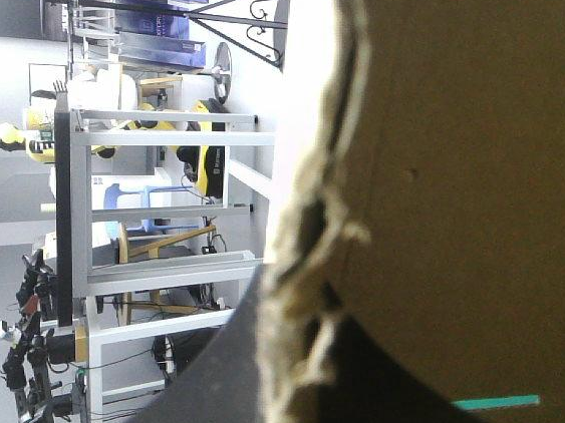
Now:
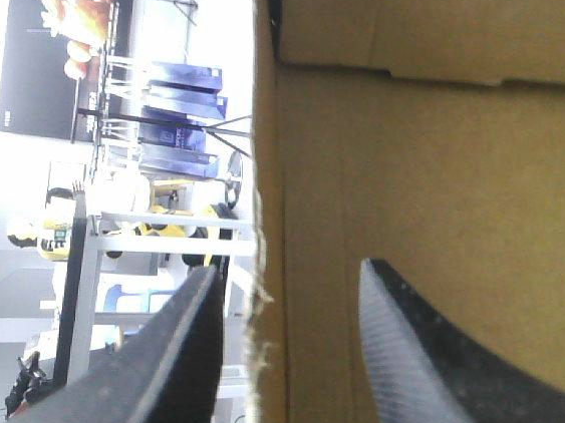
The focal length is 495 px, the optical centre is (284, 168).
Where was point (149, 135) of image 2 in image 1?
[126, 24]
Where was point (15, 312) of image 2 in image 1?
[17, 216]
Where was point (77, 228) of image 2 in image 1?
[60, 123]
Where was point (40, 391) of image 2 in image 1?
[49, 285]
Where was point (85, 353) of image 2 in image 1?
[87, 250]
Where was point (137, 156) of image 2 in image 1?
[117, 48]
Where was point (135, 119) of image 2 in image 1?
[111, 6]
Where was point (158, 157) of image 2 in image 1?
[138, 47]
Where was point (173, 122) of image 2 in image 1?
[151, 8]
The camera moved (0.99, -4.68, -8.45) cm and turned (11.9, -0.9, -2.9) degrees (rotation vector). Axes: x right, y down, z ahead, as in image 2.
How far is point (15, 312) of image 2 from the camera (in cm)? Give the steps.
In image 1: (17, 216)
Lens distortion: small
With the camera's turn undone = (17, 216) rotated by (-11.9, 0.9, 2.9) degrees = (12, 308)
Shift in y = 308 − 312 = -4 px, too small to triangulate
Depth by eye ≈ 457.3 cm
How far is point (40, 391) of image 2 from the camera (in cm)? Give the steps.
In image 1: (49, 285)
Lens distortion: small
With the camera's turn undone = (49, 285) rotated by (-11.9, 0.9, 2.9) degrees = (33, 386)
Shift in x = 33 − 40 = -7 px, too small to triangulate
Depth by eye ≈ 191.0 cm
